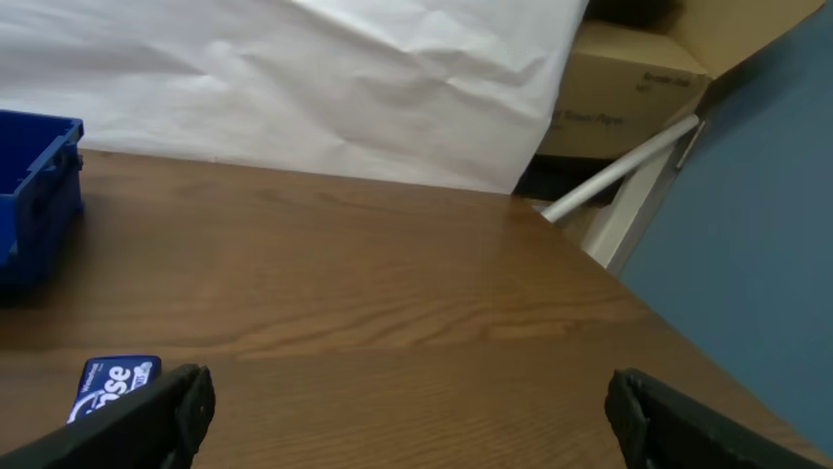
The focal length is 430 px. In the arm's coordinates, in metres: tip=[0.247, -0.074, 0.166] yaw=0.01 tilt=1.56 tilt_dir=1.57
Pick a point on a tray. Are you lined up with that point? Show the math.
Tray: pixel (33, 196)
Spot straight below the gripper: below the picture
Error right in the picture ~ -0.247 m
Error up in the picture ~ 0.193 m
Picture right, in the arm's axes = (cos(yaw), sin(yaw)) = (cos(0.01), sin(0.01)) = (1.000, 0.010)
Picture up, in the arm's axes = (-sin(yaw), cos(yaw)) = (-0.010, 1.000)
Move = error right * picture right + error up * picture up = -0.247 * (1.000, 0.010) + 0.193 * (-0.010, 1.000) = (-0.249, 0.191) m
Target = tip + move = (0.247, -0.074) + (-0.249, 0.191) = (-0.002, 0.117) m
Distance to move = sqrt((-0.249)**2 + 0.191**2) = 0.314 m
Lined up (within 0.02 m)? 0.314 >= 0.02, so no
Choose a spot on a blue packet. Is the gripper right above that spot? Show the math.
Blue packet: pixel (113, 386)
Spot straight below the gripper: below the picture
Error right in the picture ~ -0.137 m
Error up in the picture ~ 0.095 m
Picture right, in the arm's axes = (cos(yaw), sin(yaw)) = (cos(0.01), sin(0.01)) = (1.000, 0.010)
Picture up, in the arm's axes = (-sin(yaw), cos(yaw)) = (-0.010, 1.000)
Move = error right * picture right + error up * picture up = -0.137 * (1.000, 0.010) + 0.095 * (-0.010, 1.000) = (-0.138, 0.094) m
Target = tip + move = (0.247, -0.074) + (-0.138, 0.094) = (0.109, 0.020) m
Distance to move = sqrt((-0.138)**2 + 0.094**2) = 0.167 m
Lined up (within 0.02 m)? 0.167 >= 0.02, so no
